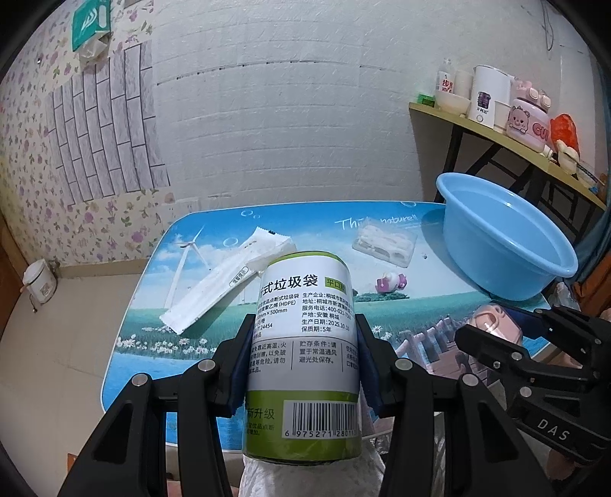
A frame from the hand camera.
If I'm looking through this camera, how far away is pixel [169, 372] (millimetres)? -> around 168 millimetres
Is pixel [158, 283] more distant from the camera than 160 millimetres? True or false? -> true
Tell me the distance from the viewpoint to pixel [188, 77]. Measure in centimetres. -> around 52.1 centimetres
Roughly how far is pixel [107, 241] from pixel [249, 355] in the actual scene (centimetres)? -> around 125.8 centimetres
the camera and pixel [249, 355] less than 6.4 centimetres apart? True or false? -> false
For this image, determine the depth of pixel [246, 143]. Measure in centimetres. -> around 71.9 centimetres
